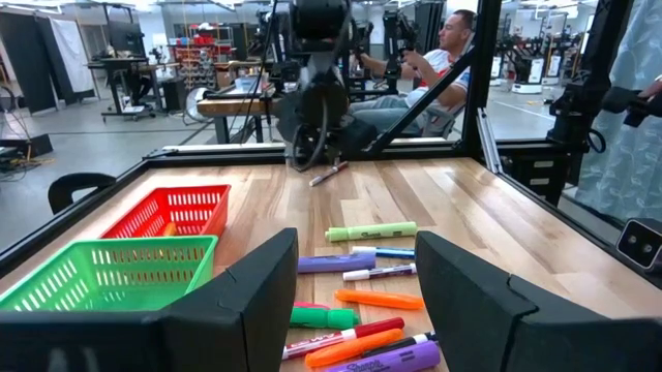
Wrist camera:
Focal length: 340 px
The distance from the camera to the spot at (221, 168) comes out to 29.3 inches.
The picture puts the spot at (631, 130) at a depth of 82.3 inches.
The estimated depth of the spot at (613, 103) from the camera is 27.6 inches.
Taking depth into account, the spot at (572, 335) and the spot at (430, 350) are 9.8 inches apart.
